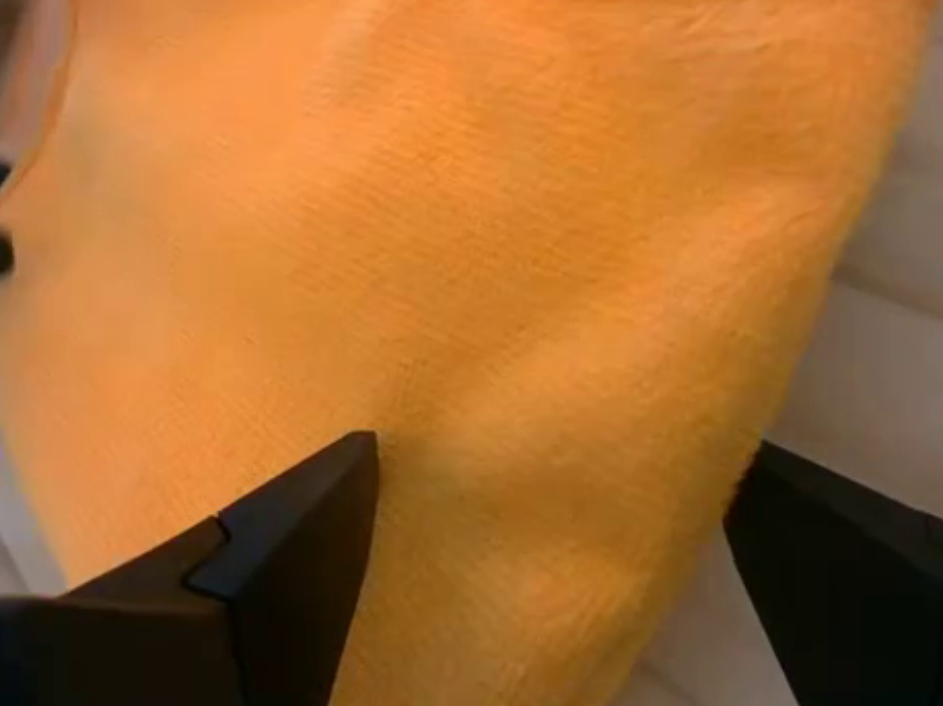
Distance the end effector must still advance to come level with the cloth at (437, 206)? About 3.4 centimetres.
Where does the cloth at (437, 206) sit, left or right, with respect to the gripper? Left.
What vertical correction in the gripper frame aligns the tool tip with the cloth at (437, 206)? Up: 3.5 centimetres.
